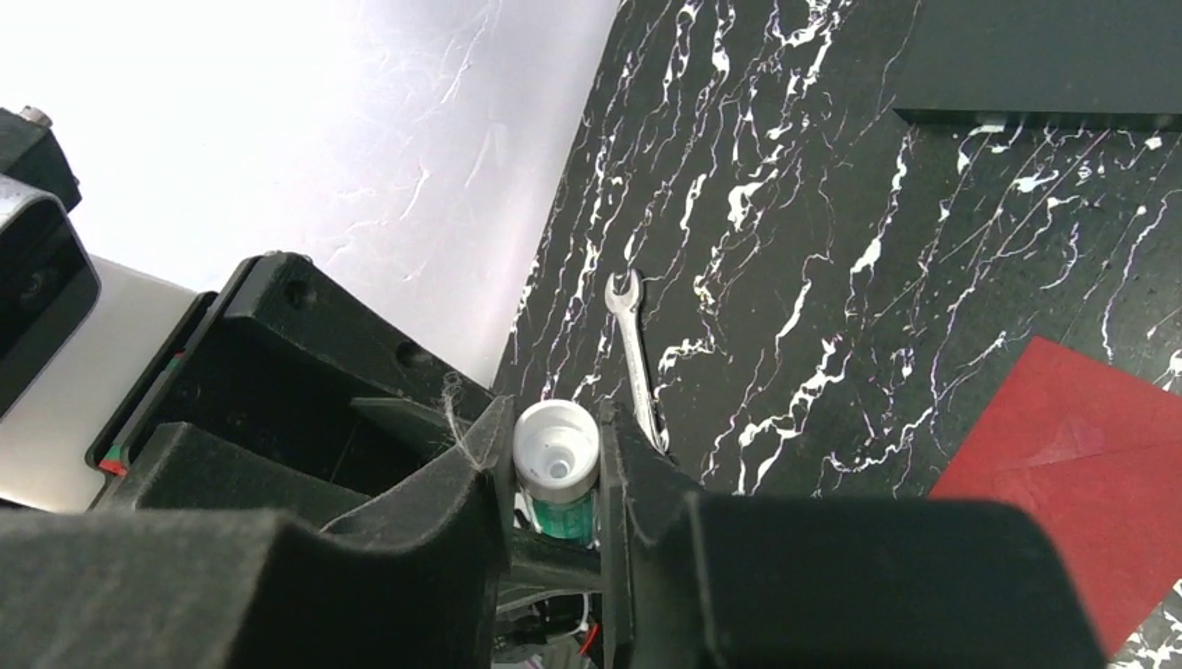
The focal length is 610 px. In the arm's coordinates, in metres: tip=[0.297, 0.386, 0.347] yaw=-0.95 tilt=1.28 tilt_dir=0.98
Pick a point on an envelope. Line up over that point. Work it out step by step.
Envelope: at (1069, 453)
Going straight down, the gripper lands at: (987, 449)
Error right in the picture ≈ 0.039 m
Error up in the picture ≈ -0.004 m
Picture right, in the arm's axes = (cos(yaw), sin(yaw)) = (cos(-0.95), sin(-0.95)) = (0.582, -0.813)
Picture up, in the arm's axes = (-sin(yaw), cos(yaw)) = (0.813, 0.582)
Move = error right · picture right + error up · picture up = 0.039 · (0.582, -0.813) + (-0.004) · (0.813, 0.582) = (0.019, -0.034) m
Target = tip + move = (0.297, 0.386) + (0.019, -0.034) = (0.316, 0.352) m
Distance to move = √(0.019² + (-0.034)²) = 0.039 m
Lined up before the move (within 0.02 m)? 0.039 ≥ 0.02, so no
